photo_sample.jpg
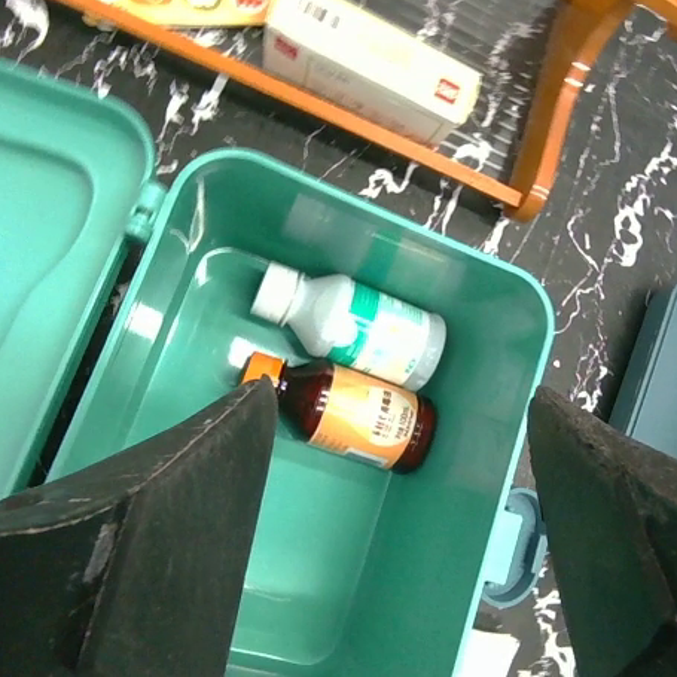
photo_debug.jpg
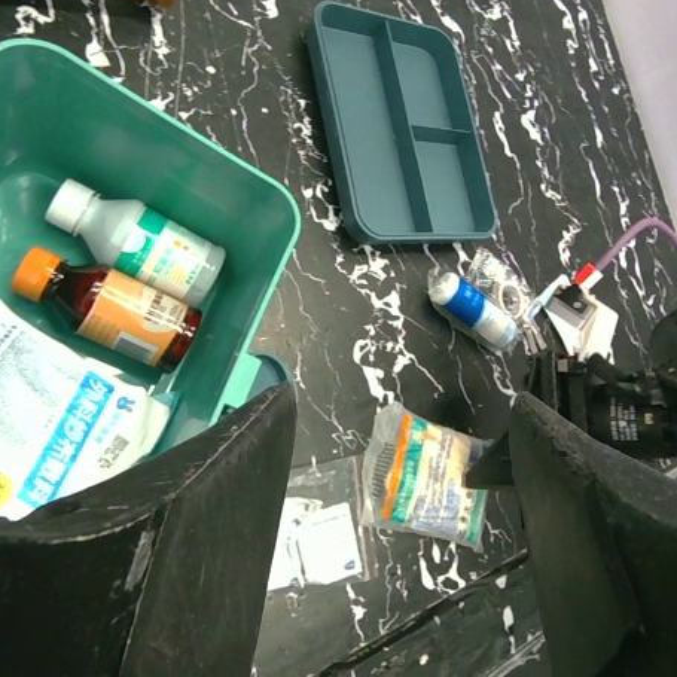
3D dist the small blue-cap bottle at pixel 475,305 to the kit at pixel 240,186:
25 cm
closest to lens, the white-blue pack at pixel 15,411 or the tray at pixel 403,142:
The white-blue pack
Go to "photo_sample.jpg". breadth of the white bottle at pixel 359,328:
4 cm
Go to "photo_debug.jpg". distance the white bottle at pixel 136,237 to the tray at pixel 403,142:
27 cm
